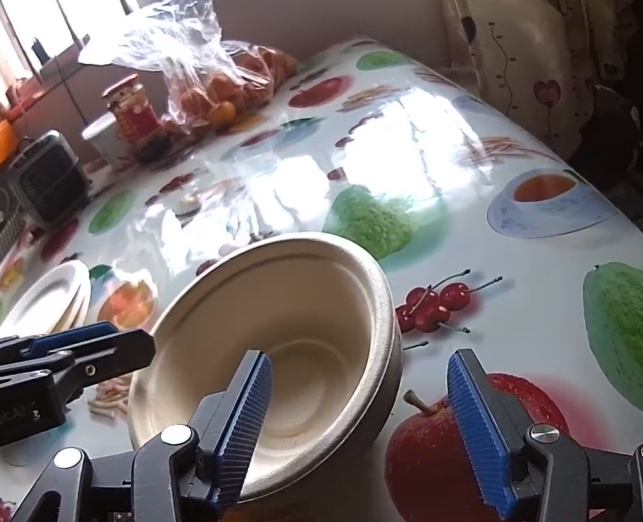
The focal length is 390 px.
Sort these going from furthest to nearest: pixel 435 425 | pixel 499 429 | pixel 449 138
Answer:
pixel 449 138 > pixel 435 425 > pixel 499 429

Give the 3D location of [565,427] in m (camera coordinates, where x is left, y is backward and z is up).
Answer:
(-0.104, -0.134, -0.074)

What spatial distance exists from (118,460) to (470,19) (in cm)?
61.3

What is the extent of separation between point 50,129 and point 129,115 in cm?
43.9

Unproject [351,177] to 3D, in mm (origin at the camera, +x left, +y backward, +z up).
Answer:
(-25, -328, 71)

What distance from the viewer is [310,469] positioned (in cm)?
10.8

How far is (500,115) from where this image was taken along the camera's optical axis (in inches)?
12.73

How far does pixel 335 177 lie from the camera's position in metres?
0.338

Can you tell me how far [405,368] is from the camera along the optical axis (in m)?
0.191

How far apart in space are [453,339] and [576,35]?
21.77 inches

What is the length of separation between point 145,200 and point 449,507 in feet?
1.512

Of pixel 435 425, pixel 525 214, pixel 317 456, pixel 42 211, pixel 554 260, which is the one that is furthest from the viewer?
pixel 42 211

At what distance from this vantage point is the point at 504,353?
17.3 centimetres

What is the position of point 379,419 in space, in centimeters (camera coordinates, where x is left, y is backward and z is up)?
(-1.9, -12.4, -5.4)

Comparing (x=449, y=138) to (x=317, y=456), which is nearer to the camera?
(x=317, y=456)

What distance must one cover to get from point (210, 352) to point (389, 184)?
0.186 m

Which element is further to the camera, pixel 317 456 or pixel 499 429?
pixel 317 456

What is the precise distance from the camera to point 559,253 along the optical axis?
0.196 meters

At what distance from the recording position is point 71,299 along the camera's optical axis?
300 mm

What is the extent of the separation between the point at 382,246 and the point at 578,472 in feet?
0.684

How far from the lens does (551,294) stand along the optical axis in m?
0.181

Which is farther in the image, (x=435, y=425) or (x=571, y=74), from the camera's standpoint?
(x=571, y=74)

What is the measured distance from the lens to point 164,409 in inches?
6.93
